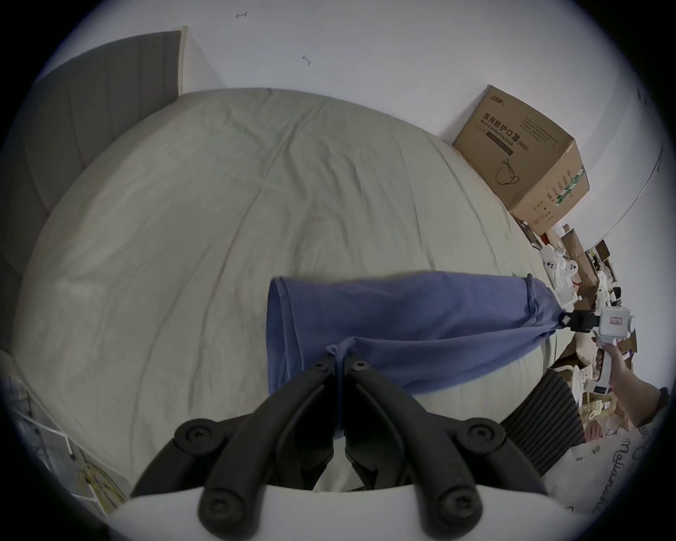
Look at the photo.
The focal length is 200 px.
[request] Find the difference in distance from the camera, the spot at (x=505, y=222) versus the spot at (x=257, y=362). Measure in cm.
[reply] 37.5 centimeters
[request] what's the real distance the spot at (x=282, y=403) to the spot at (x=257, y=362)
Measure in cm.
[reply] 10.1 centimeters
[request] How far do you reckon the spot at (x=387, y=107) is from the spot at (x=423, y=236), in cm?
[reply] 91.3 centimeters
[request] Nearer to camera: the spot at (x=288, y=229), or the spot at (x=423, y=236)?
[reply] The spot at (x=288, y=229)
